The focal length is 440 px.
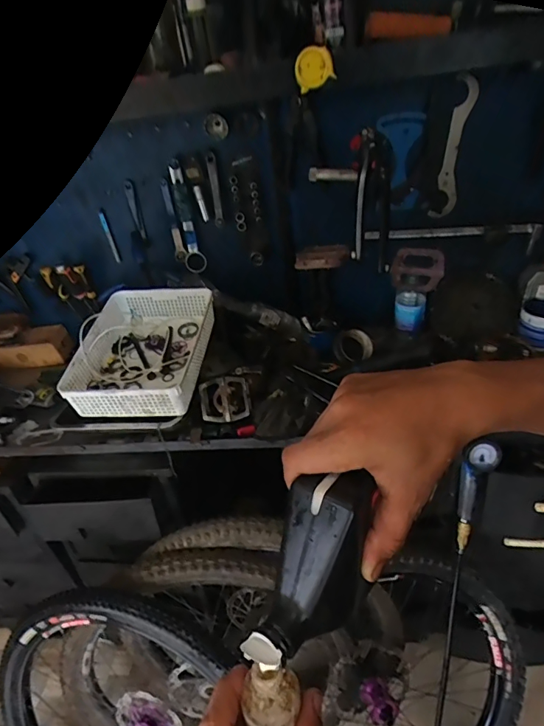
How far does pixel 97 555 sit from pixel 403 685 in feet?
2.68

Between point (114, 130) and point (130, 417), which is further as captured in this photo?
point (114, 130)

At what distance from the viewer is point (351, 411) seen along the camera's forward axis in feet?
0.97

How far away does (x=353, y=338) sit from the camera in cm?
107.2

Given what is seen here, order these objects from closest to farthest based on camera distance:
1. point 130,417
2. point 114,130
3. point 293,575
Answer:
1. point 293,575
2. point 130,417
3. point 114,130

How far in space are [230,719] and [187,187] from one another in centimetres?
99.8

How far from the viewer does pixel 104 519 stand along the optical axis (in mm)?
997

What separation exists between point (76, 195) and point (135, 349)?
15.72 inches

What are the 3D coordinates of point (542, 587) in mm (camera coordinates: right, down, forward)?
(683, 566, 1107)

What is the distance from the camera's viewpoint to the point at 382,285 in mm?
1036

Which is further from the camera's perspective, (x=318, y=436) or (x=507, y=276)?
(x=507, y=276)

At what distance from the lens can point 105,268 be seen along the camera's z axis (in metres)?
1.17

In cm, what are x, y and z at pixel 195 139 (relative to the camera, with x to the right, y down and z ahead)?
(-16.6, -48.6, 95.8)

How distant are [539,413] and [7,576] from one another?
4.898ft

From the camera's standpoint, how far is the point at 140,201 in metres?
1.06

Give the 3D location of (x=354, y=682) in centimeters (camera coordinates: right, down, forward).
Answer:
(18.6, 71.5, 98.5)

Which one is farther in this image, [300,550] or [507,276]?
[507,276]

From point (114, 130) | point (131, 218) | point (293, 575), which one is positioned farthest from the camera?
point (131, 218)

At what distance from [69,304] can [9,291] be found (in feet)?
0.54

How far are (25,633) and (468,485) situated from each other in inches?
38.10

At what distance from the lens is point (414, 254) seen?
0.85 meters

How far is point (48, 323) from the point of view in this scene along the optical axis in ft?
4.08

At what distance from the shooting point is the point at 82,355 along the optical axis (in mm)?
914
